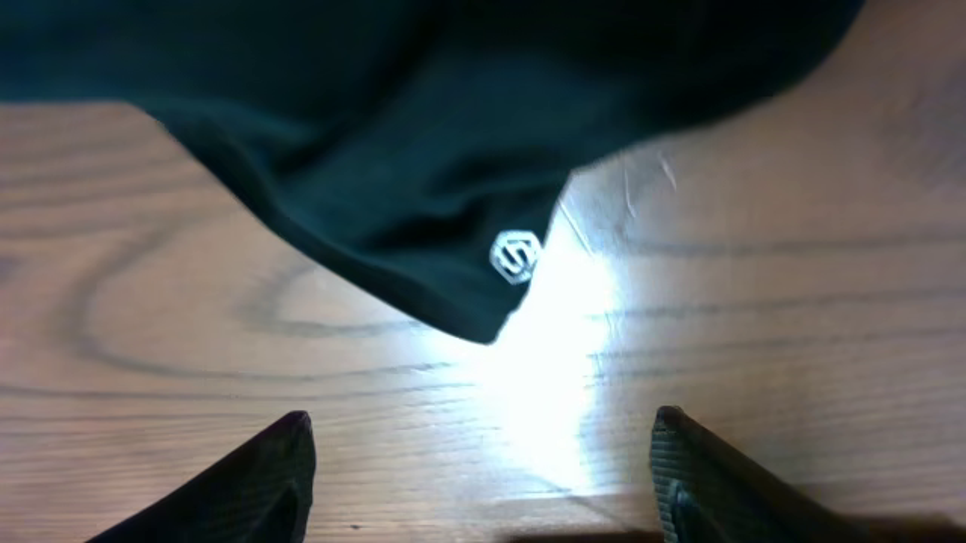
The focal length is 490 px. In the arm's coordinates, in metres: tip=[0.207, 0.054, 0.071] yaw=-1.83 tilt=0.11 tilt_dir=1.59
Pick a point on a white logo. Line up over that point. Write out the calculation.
White logo: pixel (515, 254)
Where the gripper would land: (503, 279)
Error right in the picture: about 0.004 m
Error up in the picture: about 0.008 m
Picture right, in the arm's axes = (cos(yaw), sin(yaw)) = (cos(-1.83), sin(-1.83)) = (-0.256, -0.967)
Picture up, in the arm's axes = (-sin(yaw), cos(yaw)) = (0.967, -0.256)
Move = error right * picture right + error up * picture up = 0.004 * (-0.256, -0.967) + 0.008 * (0.967, -0.256) = (0.007, -0.006) m
New position = tip + move = (0.207, 0.054) + (0.007, -0.006) = (0.214, 0.048) m
Length of the move = sqrt(0.007^2 + (-0.006)^2) = 0.009 m
Lined up to begin with (within 0.02 m)? 0.009 < 0.02, so yes
